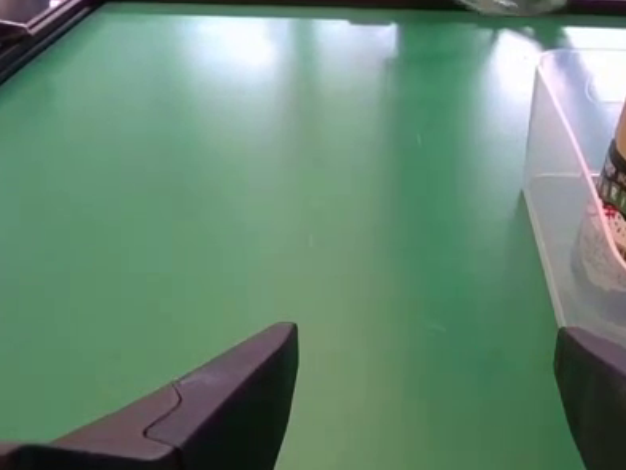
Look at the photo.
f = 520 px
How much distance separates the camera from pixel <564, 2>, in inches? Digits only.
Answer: 20.9
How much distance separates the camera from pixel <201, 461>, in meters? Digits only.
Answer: 0.064
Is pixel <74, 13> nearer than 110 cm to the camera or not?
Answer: Yes.
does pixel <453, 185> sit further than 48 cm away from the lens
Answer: No.
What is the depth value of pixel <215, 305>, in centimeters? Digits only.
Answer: 27.1
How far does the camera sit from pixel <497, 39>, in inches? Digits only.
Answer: 19.3
